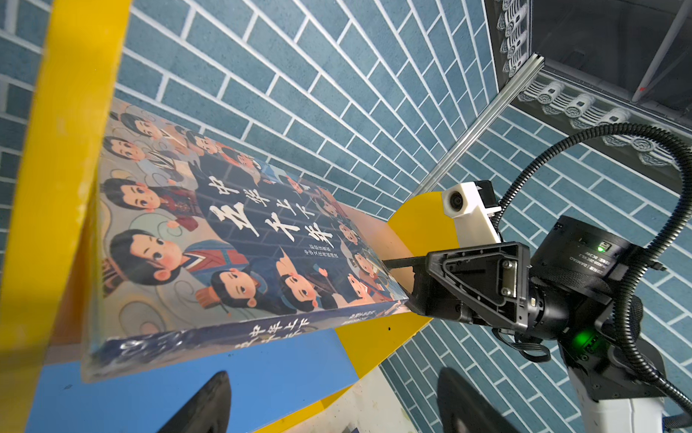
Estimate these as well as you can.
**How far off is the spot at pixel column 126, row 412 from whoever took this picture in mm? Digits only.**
261

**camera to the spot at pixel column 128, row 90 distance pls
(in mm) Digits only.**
310

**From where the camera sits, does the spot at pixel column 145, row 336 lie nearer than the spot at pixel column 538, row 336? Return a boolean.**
true

